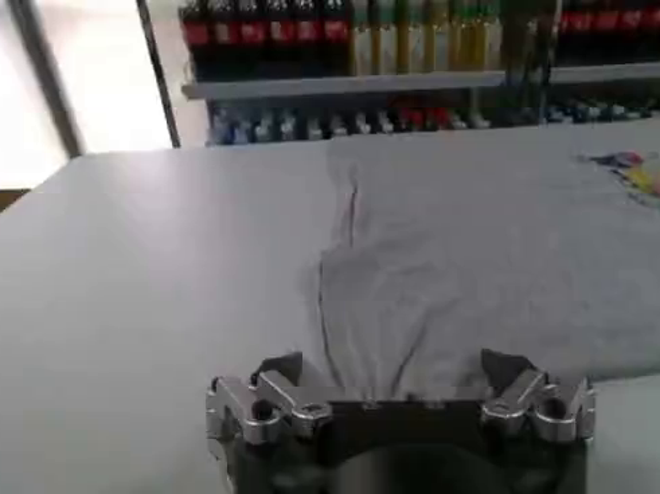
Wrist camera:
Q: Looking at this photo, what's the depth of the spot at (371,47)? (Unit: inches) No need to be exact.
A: Maybe 47 inches.
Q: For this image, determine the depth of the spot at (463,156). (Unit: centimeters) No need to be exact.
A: About 47 centimeters.
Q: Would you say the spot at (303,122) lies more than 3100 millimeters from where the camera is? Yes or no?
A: no
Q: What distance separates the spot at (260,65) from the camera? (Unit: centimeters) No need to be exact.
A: The depth is 122 centimeters.
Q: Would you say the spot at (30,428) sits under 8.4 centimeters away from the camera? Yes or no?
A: no
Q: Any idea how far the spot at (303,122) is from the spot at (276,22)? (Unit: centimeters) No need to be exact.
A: Close to 31 centimeters.
